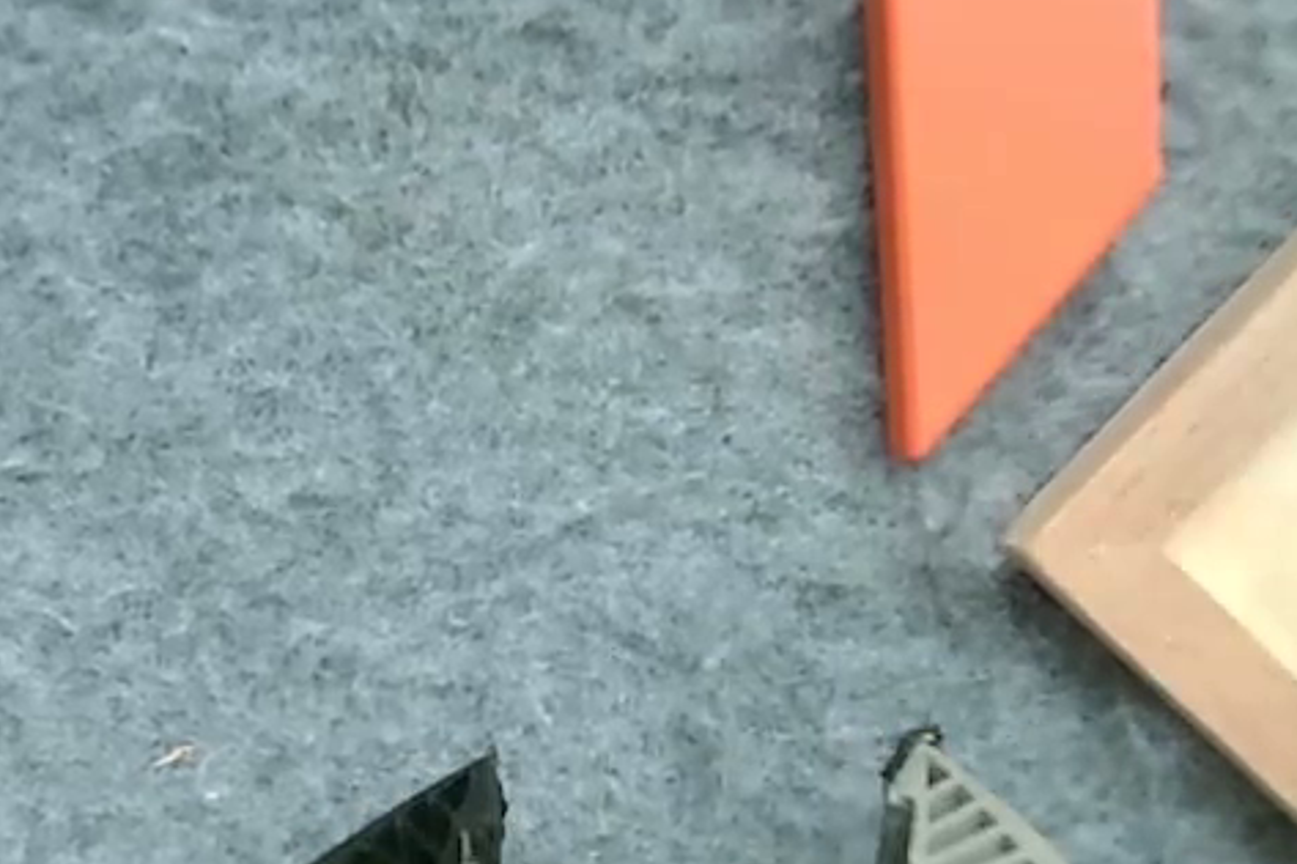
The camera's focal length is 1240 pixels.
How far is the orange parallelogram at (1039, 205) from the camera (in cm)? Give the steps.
Actual size ≈ 2.4 cm
Edges: (878, 208), (1138, 204)
Size in pixels = √((1138 - 878)² + (208 - 204)²) = 260 px
Distance from the camera = focal length · actual size / size in pixels = 1240 · 2.4 / 260 = 11.4 cm
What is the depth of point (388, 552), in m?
0.136
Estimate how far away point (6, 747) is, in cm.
14.2
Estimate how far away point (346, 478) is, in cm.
13.4
